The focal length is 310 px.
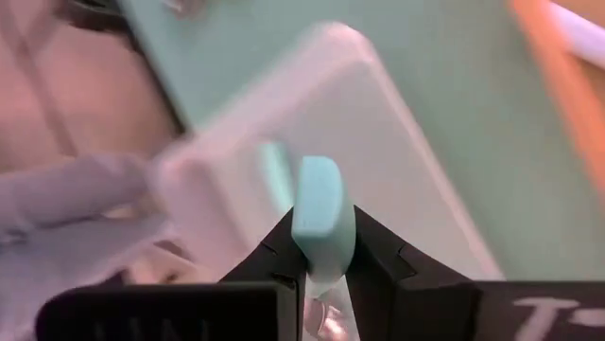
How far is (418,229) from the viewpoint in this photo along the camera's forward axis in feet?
0.711

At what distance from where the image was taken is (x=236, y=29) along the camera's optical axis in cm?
24.5

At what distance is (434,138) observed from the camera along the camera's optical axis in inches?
7.90

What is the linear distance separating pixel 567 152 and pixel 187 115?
28.3 cm

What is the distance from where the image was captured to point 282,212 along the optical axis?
25.4cm

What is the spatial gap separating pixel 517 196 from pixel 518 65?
3.05 inches

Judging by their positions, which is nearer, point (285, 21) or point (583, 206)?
point (583, 206)

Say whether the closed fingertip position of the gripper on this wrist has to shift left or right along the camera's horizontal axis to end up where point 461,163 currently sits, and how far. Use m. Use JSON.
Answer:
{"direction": "right", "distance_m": 0.093}

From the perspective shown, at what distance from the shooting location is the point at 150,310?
33mm

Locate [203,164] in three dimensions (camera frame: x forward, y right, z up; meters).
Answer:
(0.283, -0.090, 0.006)

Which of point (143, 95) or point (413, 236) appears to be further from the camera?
point (143, 95)

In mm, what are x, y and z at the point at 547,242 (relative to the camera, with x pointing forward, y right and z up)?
(185, 150, -44)

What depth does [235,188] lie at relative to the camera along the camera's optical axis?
0.278 meters

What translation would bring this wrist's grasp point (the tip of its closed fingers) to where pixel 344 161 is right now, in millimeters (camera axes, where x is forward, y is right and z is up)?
(120, 22, 25)

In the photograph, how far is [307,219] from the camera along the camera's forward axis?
6.4 centimetres

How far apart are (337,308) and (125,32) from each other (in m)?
0.325

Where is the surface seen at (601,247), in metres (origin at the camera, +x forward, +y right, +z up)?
(0.174, 0.172, -0.044)

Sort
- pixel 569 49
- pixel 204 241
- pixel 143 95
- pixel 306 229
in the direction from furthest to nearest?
pixel 143 95
pixel 204 241
pixel 569 49
pixel 306 229

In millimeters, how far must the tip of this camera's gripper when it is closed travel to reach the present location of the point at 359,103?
129

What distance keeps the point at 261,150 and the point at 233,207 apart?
65 mm

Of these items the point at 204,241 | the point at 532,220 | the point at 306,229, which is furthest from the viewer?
the point at 204,241

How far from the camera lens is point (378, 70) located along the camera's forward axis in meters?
0.206

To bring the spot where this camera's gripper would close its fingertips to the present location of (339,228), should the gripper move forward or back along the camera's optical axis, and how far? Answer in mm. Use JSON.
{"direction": "back", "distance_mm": 43}

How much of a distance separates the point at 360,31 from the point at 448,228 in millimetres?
146

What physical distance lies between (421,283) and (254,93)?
218mm

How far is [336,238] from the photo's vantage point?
66mm
